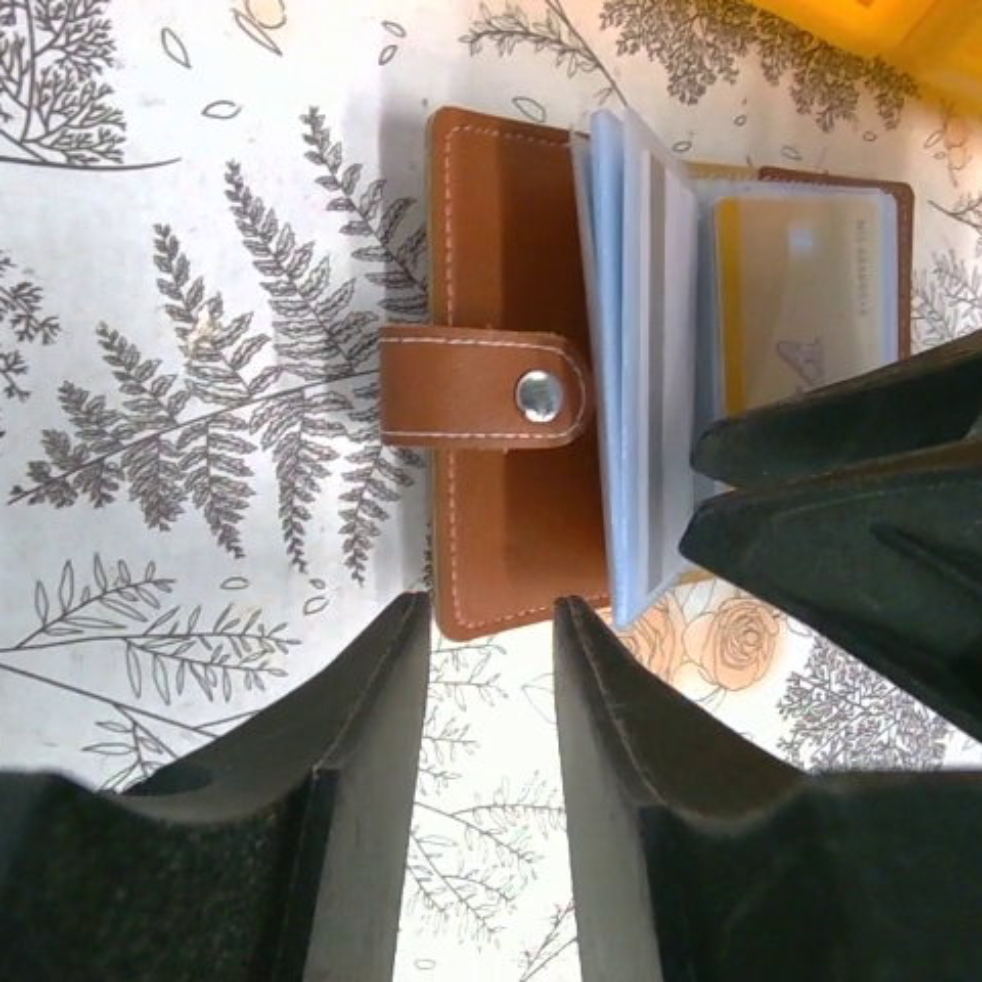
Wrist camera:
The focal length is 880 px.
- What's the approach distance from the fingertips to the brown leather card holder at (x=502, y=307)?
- 0.059 m
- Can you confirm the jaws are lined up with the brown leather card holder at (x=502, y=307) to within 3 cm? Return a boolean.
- True
